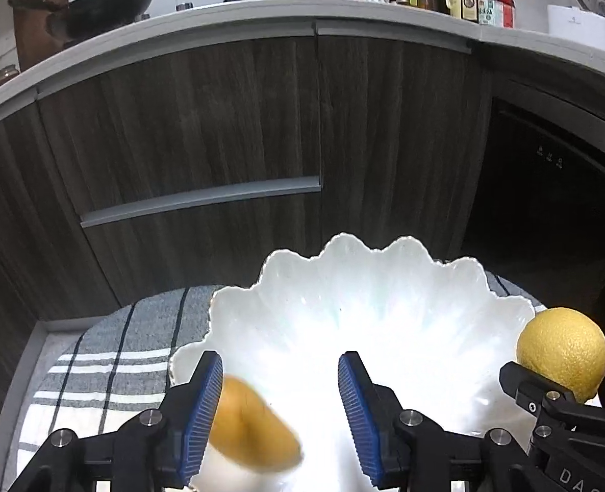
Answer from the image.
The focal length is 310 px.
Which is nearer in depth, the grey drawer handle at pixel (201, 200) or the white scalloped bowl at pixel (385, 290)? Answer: The white scalloped bowl
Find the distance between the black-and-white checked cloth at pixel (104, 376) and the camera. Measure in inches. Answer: 9.4 inches
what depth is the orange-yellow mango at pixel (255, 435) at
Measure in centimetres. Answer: 14.6 centimetres
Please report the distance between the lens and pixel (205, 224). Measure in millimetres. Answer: 699 millimetres
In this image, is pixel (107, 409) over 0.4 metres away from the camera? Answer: No
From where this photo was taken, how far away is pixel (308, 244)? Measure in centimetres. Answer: 78.1 centimetres
